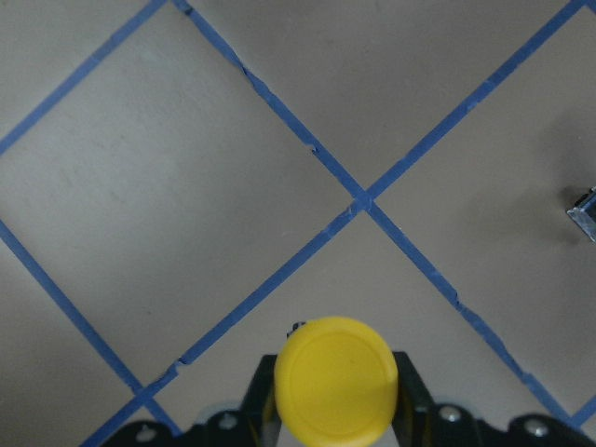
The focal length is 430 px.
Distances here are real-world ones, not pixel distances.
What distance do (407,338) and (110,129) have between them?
0.30 m

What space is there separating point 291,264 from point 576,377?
0.24 meters

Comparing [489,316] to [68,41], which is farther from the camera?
[68,41]

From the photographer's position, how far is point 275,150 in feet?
1.16

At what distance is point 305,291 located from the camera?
0.35 meters

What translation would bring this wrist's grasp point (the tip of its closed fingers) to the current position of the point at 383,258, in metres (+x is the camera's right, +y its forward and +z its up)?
(0.055, 0.188, 0.030)

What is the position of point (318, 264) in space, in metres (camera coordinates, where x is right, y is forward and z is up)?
(0.015, 0.351, -0.034)

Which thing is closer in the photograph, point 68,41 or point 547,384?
point 547,384

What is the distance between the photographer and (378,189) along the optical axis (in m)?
0.35

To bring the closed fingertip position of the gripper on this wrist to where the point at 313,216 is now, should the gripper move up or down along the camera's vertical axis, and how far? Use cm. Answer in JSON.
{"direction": "up", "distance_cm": 6.3}

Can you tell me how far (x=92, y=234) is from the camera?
361 millimetres

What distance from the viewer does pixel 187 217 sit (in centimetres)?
35.7

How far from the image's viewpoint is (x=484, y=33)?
1.141ft

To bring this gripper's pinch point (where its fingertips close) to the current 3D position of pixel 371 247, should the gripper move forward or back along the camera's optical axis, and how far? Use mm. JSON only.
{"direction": "forward", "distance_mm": 189}

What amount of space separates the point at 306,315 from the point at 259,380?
0.22m

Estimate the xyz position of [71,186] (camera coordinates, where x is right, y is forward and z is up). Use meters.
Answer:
(-0.192, 0.363, 0.031)

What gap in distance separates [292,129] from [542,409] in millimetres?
298

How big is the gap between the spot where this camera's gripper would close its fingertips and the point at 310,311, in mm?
191

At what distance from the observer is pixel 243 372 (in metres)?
0.35

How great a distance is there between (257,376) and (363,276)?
21.9 centimetres

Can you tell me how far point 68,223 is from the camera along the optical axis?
363 mm

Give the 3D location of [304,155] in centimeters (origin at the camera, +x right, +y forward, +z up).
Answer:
(0.4, 35.3, 5.5)

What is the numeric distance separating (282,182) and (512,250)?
7.53 inches

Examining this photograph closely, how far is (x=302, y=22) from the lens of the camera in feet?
1.17
